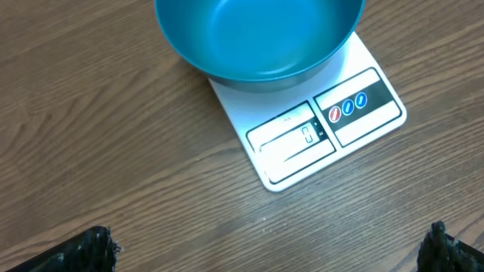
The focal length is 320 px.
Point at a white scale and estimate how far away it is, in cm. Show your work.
Position in the image: (302, 125)
Endpoints: (239, 139), (379, 65)
Size in pixels = sqrt((379 - 239)**2 + (139 - 65)**2) = 158 px
Physical size ~ 15.2 cm
Depth = focal length * physical size / size in pixels = 320 * 15.2 / 158 = 30.8 cm
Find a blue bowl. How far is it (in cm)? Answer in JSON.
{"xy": [257, 10], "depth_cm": 31.7}
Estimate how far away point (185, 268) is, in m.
0.29
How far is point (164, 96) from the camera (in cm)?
34.4
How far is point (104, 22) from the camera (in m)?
0.38
